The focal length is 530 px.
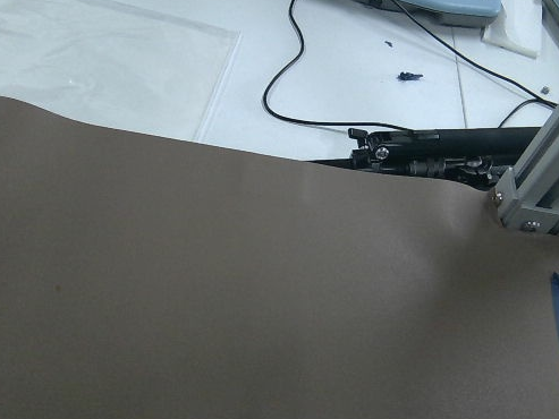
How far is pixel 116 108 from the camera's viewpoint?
50.4cm

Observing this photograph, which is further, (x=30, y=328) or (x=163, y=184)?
(x=163, y=184)

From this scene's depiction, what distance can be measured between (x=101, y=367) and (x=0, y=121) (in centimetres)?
18.0

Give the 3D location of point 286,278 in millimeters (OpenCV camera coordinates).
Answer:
(4, 38, 295)

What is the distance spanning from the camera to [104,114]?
49.7 centimetres

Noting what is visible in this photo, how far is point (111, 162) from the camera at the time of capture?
12.99 inches

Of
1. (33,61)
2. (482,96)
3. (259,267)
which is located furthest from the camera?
(482,96)

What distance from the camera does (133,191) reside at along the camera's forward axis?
31.8 centimetres

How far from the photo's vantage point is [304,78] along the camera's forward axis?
0.569 metres

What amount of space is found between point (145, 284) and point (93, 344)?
1.56 inches

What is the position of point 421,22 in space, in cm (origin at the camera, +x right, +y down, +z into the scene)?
(17.9, -23.7, 66.2)

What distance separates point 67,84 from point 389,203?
1.135 ft

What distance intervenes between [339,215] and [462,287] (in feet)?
0.274

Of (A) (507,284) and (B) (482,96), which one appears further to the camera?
(B) (482,96)

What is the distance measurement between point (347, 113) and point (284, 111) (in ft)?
0.220

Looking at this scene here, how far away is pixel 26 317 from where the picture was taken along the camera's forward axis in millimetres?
265

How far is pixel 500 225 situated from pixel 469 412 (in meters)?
0.126

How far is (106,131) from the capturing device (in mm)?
345

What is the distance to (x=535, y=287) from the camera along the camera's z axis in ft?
1.017

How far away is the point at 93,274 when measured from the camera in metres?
0.283

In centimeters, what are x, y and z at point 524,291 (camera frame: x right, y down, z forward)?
(14.5, 4.9, 30.8)

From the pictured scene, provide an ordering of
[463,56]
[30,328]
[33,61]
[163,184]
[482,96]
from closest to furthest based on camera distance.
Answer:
1. [30,328]
2. [163,184]
3. [33,61]
4. [482,96]
5. [463,56]

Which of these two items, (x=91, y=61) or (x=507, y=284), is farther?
(x=91, y=61)
